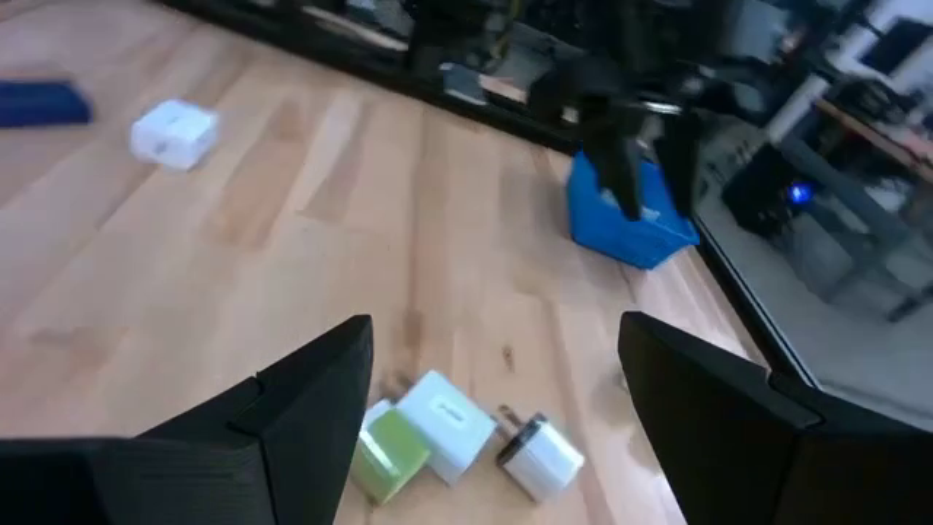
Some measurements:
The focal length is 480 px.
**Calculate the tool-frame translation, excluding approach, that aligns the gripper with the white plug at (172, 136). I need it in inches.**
8.2in left, then 0.8in up.

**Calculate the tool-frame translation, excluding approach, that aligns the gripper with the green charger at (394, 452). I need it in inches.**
1.7in left, then 3.9in down.

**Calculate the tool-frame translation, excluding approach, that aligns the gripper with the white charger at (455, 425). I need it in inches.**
0.6in left, then 4.2in down.

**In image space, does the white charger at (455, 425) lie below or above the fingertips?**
Below.

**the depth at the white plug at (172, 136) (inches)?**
Roughly 12.5in.

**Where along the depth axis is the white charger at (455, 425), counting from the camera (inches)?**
Roughly 9.4in.

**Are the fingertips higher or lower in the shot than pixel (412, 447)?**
Higher.

